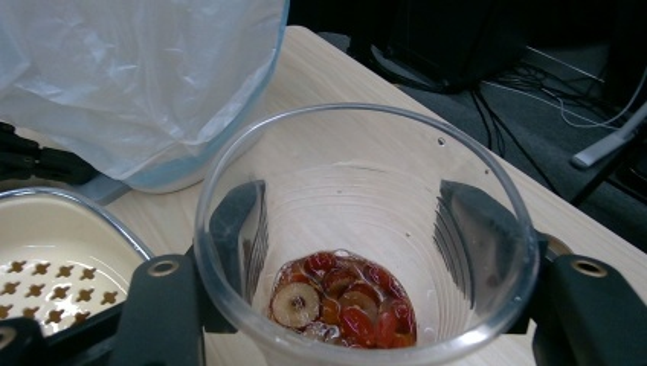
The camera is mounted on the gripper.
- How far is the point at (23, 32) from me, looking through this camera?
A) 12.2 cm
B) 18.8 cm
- B)
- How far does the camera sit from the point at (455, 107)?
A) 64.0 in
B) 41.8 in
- A)
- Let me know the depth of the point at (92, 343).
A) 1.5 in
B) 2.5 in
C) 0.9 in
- B)
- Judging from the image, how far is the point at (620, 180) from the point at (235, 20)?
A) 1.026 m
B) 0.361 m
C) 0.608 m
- A)
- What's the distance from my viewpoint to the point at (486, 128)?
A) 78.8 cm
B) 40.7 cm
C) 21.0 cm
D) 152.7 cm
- D)
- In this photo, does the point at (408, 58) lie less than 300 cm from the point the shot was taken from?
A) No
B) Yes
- B)
